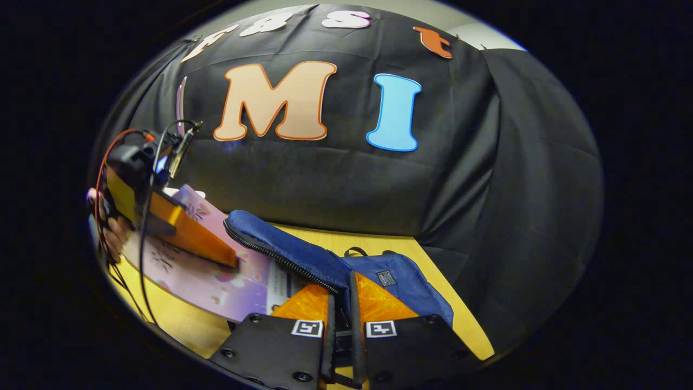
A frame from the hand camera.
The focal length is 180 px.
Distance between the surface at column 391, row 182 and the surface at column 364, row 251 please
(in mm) 272 mm
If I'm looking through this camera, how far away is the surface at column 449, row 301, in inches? 11.6 in
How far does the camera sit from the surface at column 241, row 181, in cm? 53.3 cm
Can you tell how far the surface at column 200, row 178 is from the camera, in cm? 49.8 cm
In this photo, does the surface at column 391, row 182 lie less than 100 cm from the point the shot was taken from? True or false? true
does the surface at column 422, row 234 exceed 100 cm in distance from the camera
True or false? false
